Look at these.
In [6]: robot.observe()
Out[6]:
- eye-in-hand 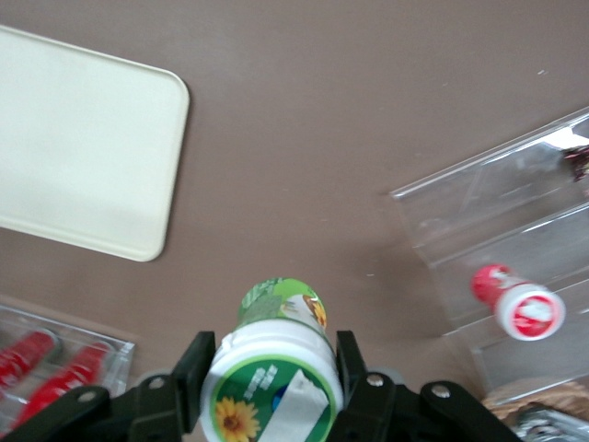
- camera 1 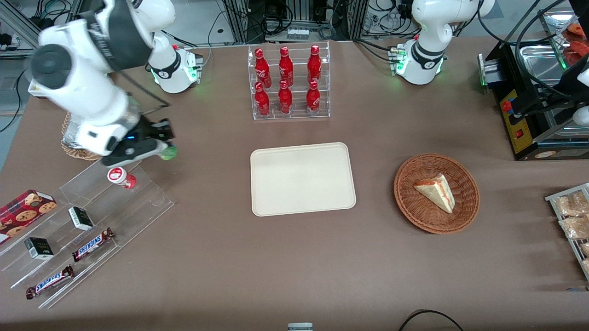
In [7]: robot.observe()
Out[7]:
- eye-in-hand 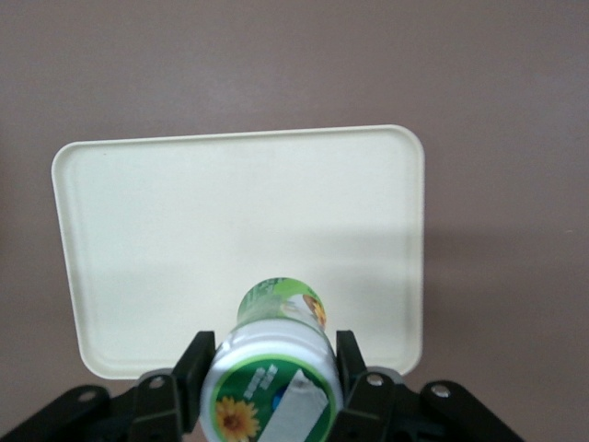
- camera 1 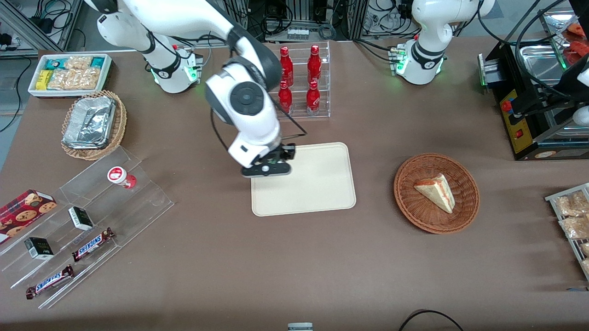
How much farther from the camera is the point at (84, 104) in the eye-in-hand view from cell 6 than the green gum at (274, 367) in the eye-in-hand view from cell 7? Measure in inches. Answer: 13.8 inches
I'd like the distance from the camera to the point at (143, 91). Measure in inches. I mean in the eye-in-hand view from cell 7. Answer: 14.3 inches
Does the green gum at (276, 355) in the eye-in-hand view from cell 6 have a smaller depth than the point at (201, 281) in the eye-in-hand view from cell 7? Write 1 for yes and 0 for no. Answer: 1
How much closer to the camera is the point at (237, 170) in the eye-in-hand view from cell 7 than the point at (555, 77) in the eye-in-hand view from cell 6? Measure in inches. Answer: 3.4 inches
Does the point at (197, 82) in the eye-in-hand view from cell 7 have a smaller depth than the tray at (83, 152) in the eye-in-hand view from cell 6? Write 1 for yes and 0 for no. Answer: 1
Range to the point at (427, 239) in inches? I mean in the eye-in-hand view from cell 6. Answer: 19.9 inches
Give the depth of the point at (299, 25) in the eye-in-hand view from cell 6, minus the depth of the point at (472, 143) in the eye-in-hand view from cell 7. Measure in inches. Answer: 3.9 inches
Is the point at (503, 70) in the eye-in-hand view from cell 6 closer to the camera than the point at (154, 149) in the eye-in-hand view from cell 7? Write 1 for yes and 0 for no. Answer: 0
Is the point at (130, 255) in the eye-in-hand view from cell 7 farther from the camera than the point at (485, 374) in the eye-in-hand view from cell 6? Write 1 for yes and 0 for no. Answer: 0
